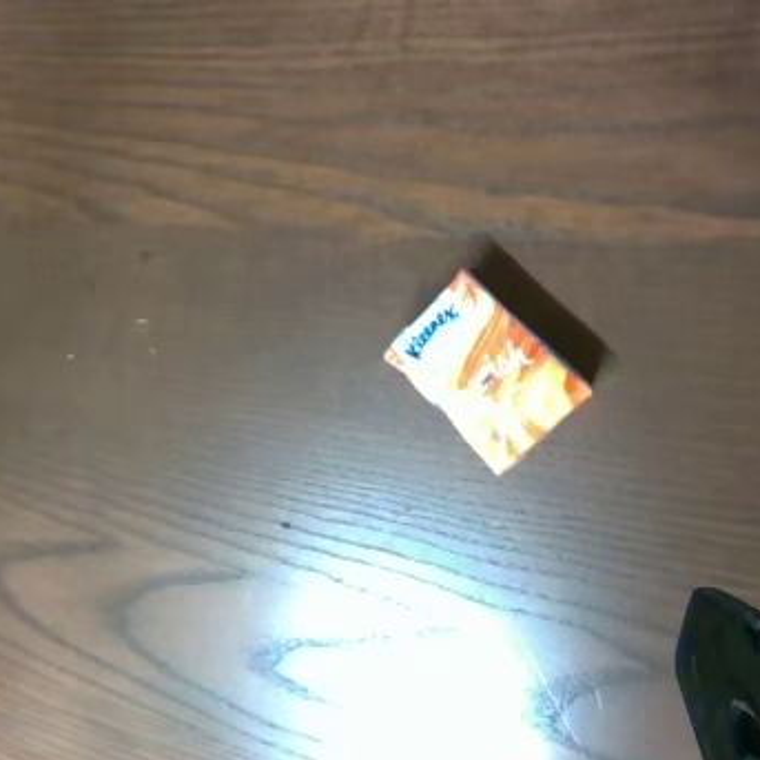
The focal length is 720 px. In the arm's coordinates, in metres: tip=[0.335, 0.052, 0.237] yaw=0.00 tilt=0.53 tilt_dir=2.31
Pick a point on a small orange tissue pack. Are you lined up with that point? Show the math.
Small orange tissue pack: pixel (473, 357)
Spot straight below the gripper: (496, 459)
Error right in the picture ≈ -0.009 m
Error up in the picture ≈ 0.042 m
Picture right, in the arm's axes = (cos(yaw), sin(yaw)) = (cos(0.00), sin(0.00)) = (1.000, 0.000)
Picture up, in the arm's axes = (-sin(yaw), cos(yaw)) = (0.000, 1.000)
Move = error right × picture right + error up × picture up = -0.009 × (1.000, 0.000) + 0.042 × (0.000, 1.000) = (-0.009, 0.042) m
New position = tip + move = (0.335, 0.052) + (-0.009, 0.042) = (0.326, 0.094) m
Distance to move = √((-0.009)² + 0.042²) = 0.043 m
Lined up (within 0.02 m)? 0.043 ≥ 0.02, so no
